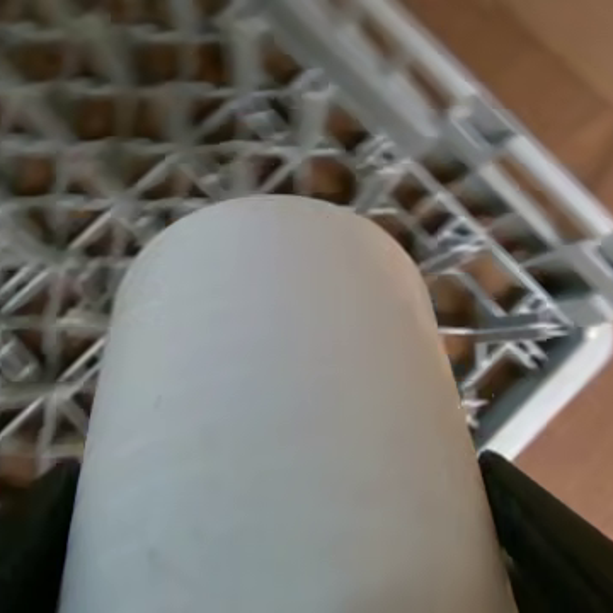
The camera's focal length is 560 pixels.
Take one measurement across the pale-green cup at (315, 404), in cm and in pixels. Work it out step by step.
True size ≈ 5.8 cm
Opposite edges: (94, 404), (460, 404)
Size in the image = 460 − 94 = 366 px
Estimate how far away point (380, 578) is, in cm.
6.1
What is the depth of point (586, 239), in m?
0.279
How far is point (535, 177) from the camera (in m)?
0.275
